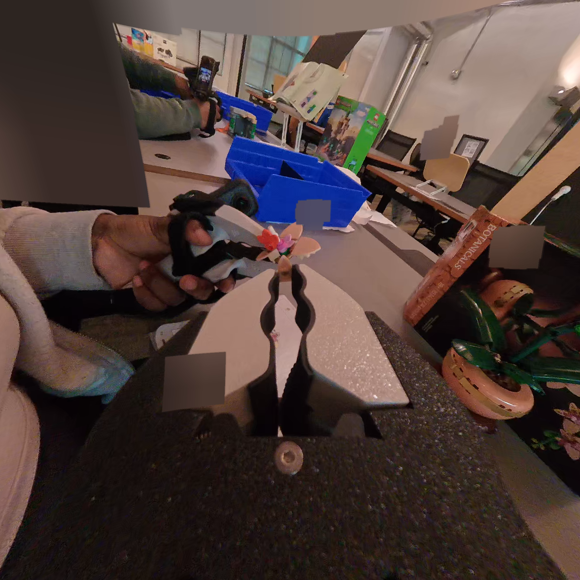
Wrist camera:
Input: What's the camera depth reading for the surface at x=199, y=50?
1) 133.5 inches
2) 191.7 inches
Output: 2
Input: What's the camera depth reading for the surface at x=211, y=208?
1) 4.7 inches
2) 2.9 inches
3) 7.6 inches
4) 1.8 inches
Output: 3
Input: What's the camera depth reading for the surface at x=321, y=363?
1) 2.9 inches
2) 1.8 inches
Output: 1
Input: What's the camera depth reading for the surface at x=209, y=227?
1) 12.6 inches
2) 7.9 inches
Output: 2
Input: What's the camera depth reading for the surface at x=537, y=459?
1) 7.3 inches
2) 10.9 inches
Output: 2
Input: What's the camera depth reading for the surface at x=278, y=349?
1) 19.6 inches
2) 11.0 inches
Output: 2
